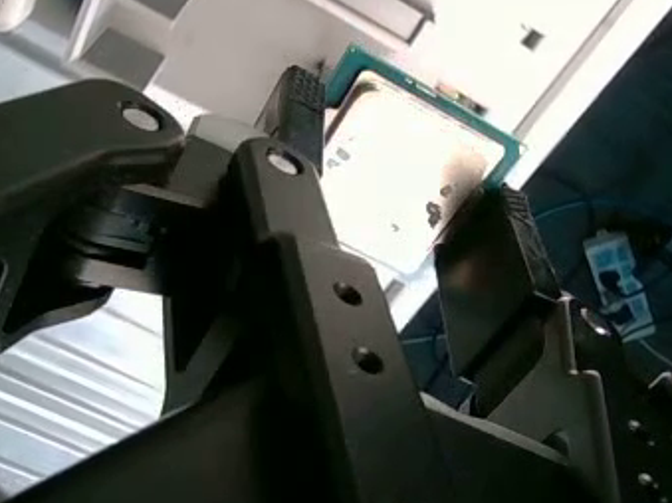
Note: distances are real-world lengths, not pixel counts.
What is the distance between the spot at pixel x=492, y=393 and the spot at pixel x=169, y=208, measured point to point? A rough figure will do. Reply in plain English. The real-world distance between the spot at pixel x=492, y=393 and the spot at pixel x=169, y=208 is approximately 6 cm.
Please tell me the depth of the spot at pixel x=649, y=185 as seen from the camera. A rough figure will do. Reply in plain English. Judging by eye, the spot at pixel x=649, y=185 is 131 cm from the camera.
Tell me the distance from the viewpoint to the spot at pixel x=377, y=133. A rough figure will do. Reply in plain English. The estimated depth of the spot at pixel x=377, y=133 from the camera is 15 cm.
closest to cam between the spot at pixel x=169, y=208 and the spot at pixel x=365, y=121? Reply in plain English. In the depth comparison of the spot at pixel x=169, y=208 and the spot at pixel x=365, y=121, the closer one is the spot at pixel x=169, y=208.
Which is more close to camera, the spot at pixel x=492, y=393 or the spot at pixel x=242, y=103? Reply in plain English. Comparing the spot at pixel x=492, y=393 with the spot at pixel x=242, y=103, the nearer to the camera is the spot at pixel x=492, y=393.
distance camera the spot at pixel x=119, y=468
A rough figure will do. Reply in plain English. The camera's distance to the spot at pixel x=119, y=468 comes out to 7 cm.
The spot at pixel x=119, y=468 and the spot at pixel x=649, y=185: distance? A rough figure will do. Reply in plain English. The spot at pixel x=119, y=468 and the spot at pixel x=649, y=185 are 136 cm apart.
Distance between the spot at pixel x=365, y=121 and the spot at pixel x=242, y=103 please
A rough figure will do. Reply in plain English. The spot at pixel x=242, y=103 lies at a distance from the spot at pixel x=365, y=121 of about 22 cm.
